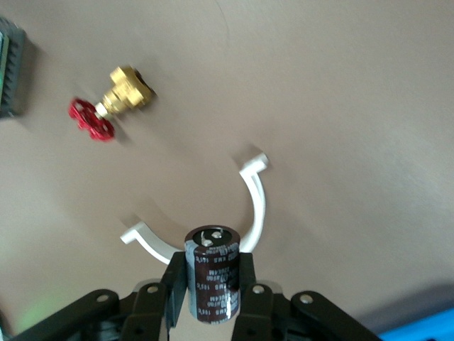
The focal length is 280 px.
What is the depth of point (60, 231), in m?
0.379
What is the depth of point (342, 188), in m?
0.280
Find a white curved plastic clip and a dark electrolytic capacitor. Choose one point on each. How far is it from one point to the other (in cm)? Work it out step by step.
White curved plastic clip: at (140, 234), depth ≈ 32.6 cm
Dark electrolytic capacitor: at (211, 245), depth ≈ 14.5 cm
Gap across the image ≈ 10.2 cm
Depth gap = 32.6 - 14.5 = 18.1 cm
Distance = √(gap across the image² + depth gap²) = √(10.2² + 18.1²) = 20.8 cm
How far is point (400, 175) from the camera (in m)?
0.265
